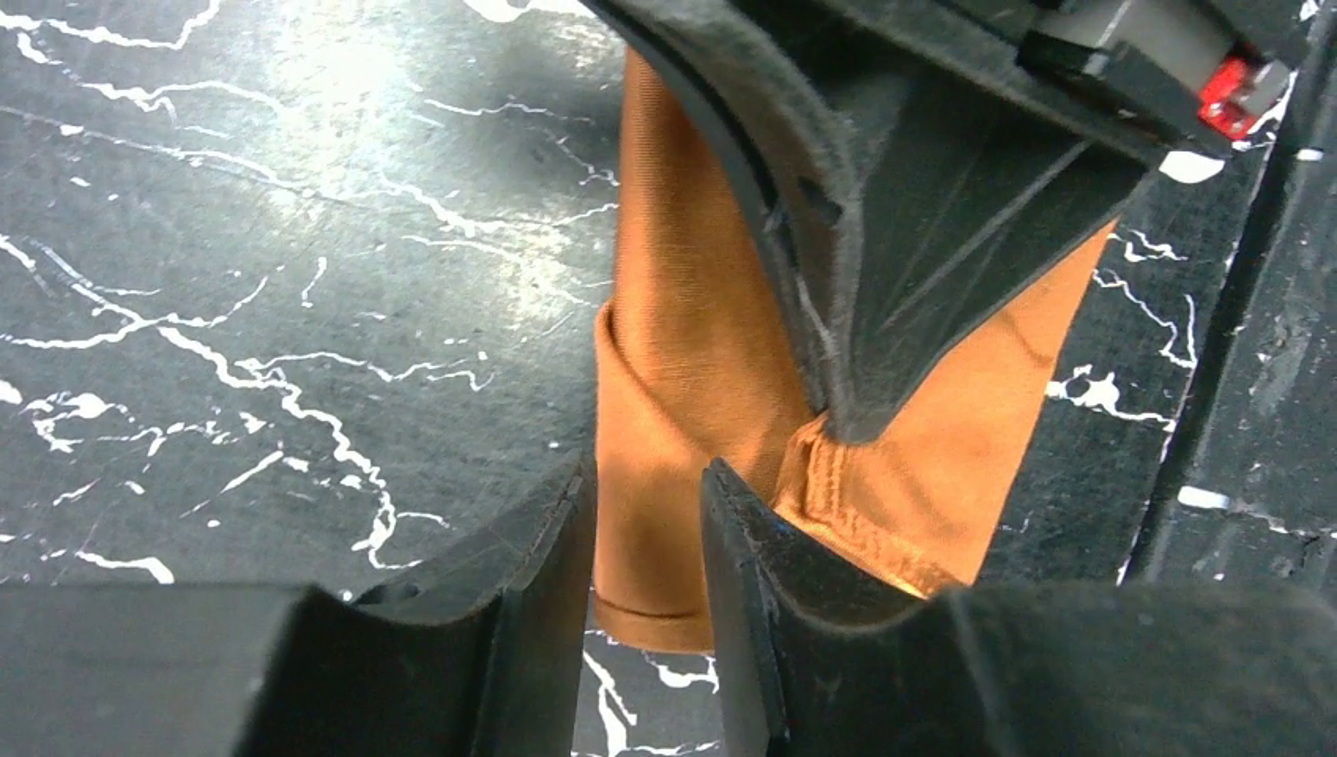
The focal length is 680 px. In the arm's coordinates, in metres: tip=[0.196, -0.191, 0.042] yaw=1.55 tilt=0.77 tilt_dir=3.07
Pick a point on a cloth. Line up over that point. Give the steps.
Cloth: at (897, 497)
Going straight down, the gripper lands at: (643, 453)
Offset right in the image ≈ 0.061 m
Offset up in the image ≈ -0.012 m
Image right, in the arm's axes = (cos(yaw), sin(yaw)) = (cos(1.55), sin(1.55)) = (0.021, 1.000)
Image up, in the arm's axes = (-sin(yaw), cos(yaw)) = (-1.000, 0.021)
Move = offset right × image right + offset up × image up = 0.061 × (0.021, 1.000) + (-0.012) × (-1.000, 0.021) = (0.013, 0.061) m
Goal = tip + move = (0.196, -0.191) + (0.013, 0.061) = (0.209, -0.130) m
Length of the move = √(0.013² + 0.061²) = 0.062 m
Lined up already (within 0.02 m)? 0.062 ≥ 0.02, so no
